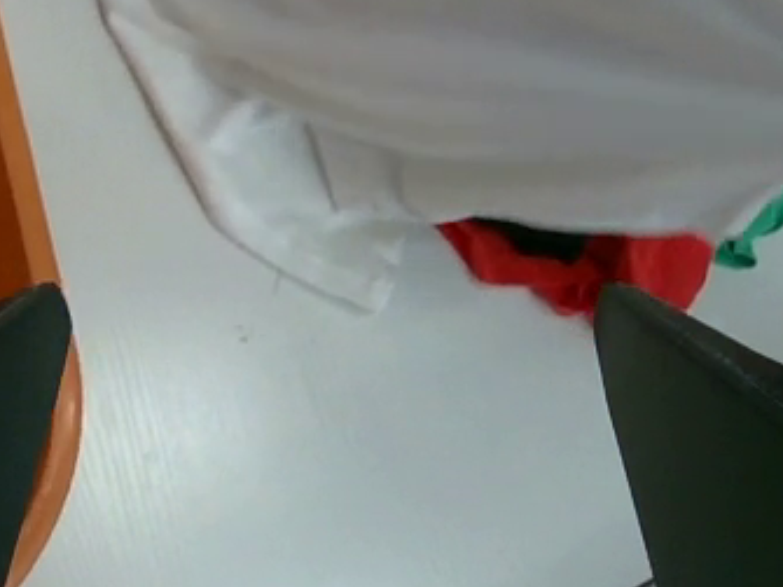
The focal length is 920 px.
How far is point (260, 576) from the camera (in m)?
0.440
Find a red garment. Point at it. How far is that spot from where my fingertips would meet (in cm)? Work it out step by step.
Where the fingertips would meet: pixel (327, 305), depth ≈ 14.9 cm
Red garment: pixel (671, 267), depth ≈ 54.8 cm
Forward = object depth - fingertip depth = 54.8 - 14.9 = 39.9 cm
Right of the fingertips ≈ 20.2 cm
Down from the fingertips ≈ 2.4 cm
Distance = √(forward² + right² + down²) = √(39.9² + 20.2² + 2.4²) = 44.8 cm
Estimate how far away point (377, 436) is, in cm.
48.8
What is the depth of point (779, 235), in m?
0.679
